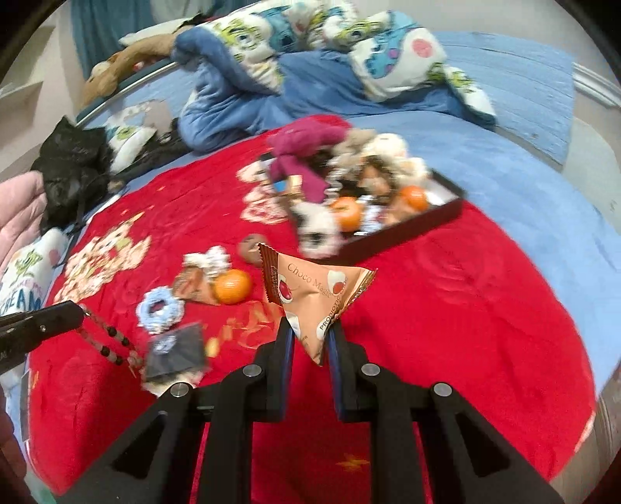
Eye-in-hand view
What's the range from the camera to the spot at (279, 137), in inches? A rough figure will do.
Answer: 14
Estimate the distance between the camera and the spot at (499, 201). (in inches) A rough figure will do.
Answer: 11
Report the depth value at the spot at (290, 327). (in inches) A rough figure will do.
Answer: 4
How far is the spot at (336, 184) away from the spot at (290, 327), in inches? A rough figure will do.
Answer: 7
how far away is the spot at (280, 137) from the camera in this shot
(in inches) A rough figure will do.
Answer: 13
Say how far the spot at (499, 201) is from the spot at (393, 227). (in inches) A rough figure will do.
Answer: 9
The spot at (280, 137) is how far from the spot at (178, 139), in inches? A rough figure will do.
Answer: 31
